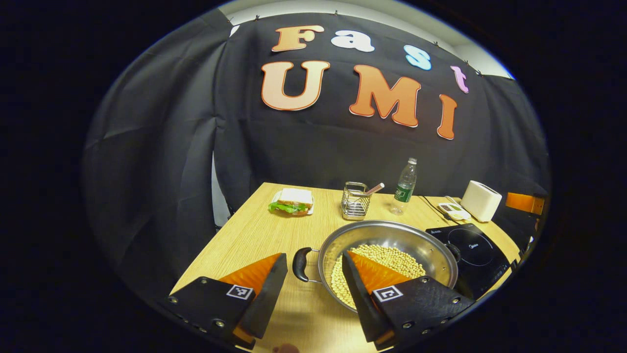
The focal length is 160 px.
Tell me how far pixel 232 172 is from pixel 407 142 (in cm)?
89.3

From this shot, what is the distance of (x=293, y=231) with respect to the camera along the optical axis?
384mm

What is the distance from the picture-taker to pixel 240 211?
1.417 feet

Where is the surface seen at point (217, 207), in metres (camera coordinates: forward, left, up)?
(0.739, 0.525, -0.174)

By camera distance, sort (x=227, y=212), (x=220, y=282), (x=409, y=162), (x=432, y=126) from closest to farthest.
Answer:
1. (x=220, y=282)
2. (x=409, y=162)
3. (x=432, y=126)
4. (x=227, y=212)

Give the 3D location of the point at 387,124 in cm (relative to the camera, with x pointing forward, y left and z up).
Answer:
(63.4, -35.1, 29.3)

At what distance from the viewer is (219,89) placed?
53.3cm

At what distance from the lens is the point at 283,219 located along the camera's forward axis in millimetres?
428

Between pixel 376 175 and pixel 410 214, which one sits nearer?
pixel 410 214

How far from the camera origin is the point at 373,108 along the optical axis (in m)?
0.609

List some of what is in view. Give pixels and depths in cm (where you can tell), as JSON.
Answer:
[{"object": "table", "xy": [245, 245], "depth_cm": 30.2}, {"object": "induction cooktop", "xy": [477, 255]}]

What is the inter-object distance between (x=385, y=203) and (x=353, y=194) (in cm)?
23.4

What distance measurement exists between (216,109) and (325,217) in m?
0.724

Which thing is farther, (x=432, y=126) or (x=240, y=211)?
(x=432, y=126)

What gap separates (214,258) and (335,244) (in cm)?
25.4

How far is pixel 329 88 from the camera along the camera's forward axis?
22.94 inches

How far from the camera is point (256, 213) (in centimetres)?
43.7

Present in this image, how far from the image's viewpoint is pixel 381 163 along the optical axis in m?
0.709
